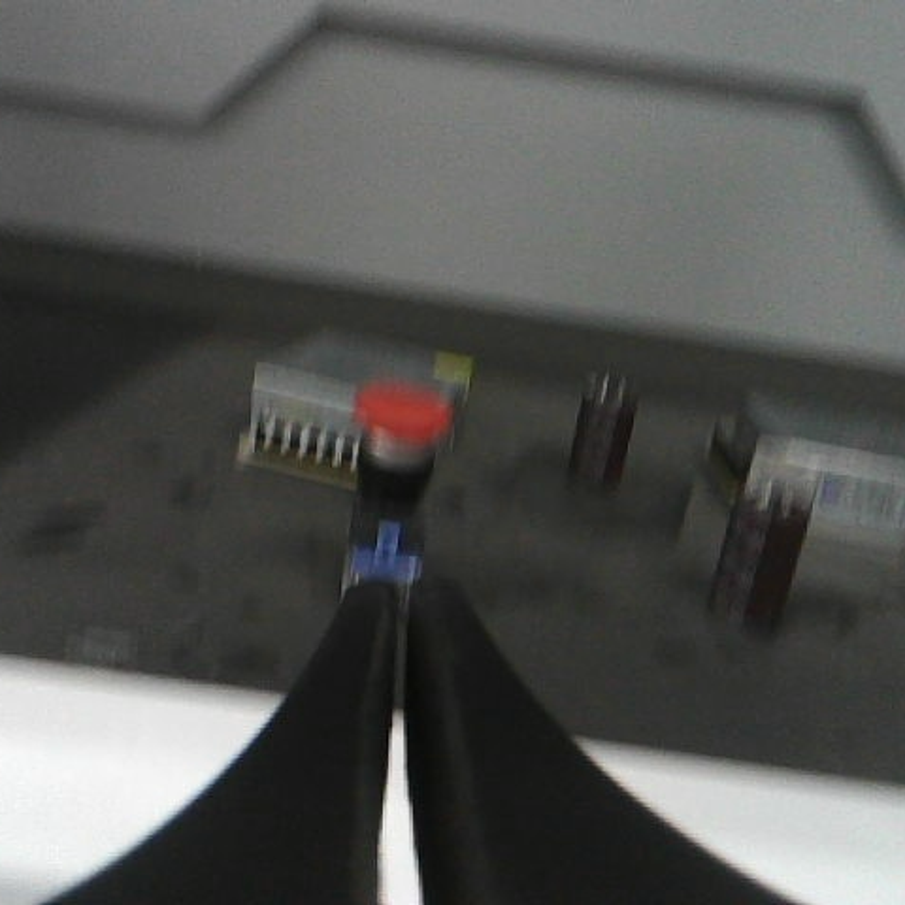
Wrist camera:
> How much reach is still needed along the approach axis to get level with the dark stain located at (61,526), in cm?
Roughly 24.2cm.
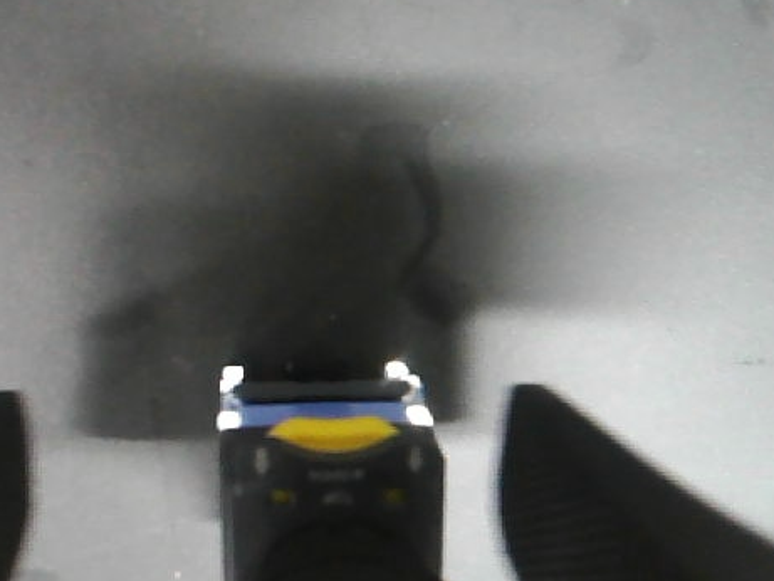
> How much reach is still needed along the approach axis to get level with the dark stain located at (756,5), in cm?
Roughly 2.8cm.
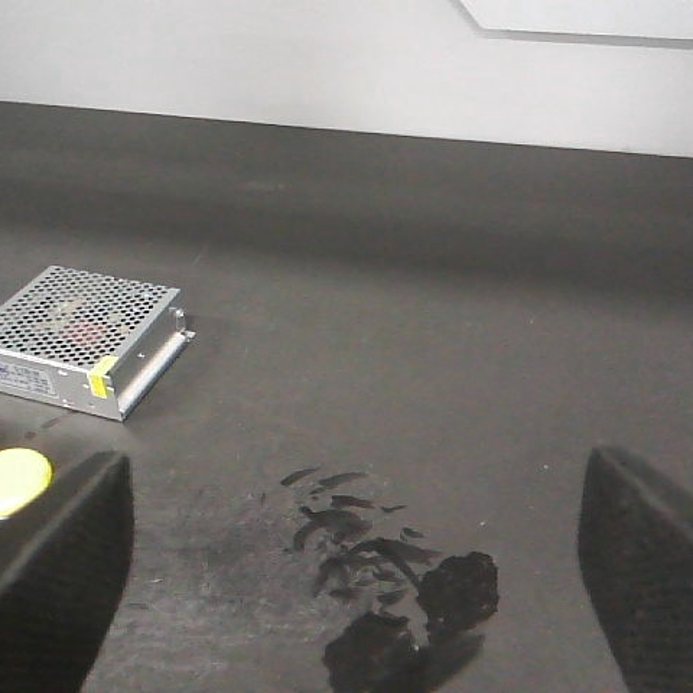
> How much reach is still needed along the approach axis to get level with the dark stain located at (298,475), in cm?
Roughly 26.3cm.
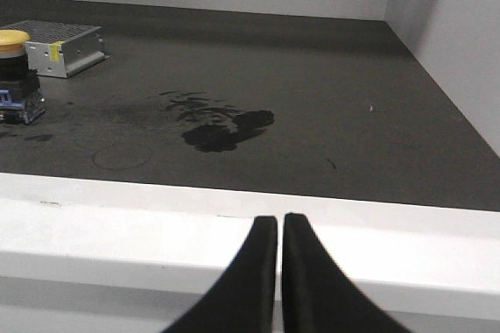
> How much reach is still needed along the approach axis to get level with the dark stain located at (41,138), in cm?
Roughly 24.2cm.
